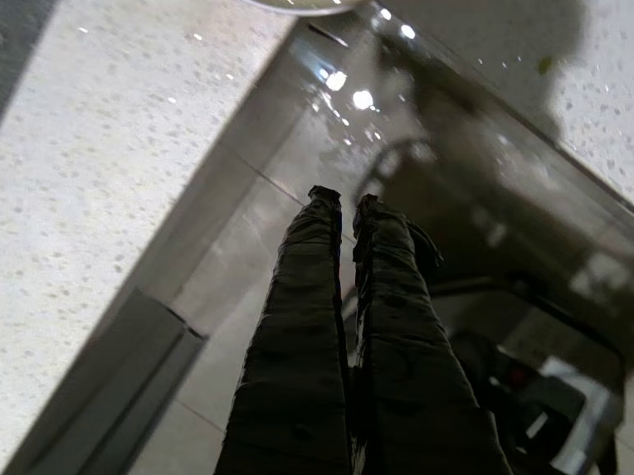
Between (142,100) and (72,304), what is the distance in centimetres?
12.5

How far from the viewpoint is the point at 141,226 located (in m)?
0.286

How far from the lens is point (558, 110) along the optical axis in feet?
0.821

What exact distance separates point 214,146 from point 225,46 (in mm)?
48

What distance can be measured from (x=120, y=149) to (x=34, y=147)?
4.9 centimetres

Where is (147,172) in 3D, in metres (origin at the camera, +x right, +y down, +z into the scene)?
(-0.088, -0.033, 0.277)

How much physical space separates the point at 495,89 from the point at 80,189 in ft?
0.700

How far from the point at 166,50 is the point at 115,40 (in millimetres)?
26

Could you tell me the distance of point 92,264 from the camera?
295mm

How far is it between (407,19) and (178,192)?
0.453 feet

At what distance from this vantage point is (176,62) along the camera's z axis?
262 millimetres

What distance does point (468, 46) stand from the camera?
0.814 feet

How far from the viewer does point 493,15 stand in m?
0.243

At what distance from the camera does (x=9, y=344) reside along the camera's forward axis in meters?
0.315

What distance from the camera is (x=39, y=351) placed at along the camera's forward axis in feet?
1.034

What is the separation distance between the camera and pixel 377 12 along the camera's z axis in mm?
251

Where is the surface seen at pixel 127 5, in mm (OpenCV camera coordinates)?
(-91, -111, 258)

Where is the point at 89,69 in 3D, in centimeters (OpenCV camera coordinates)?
(-11.4, -8.4, 26.7)
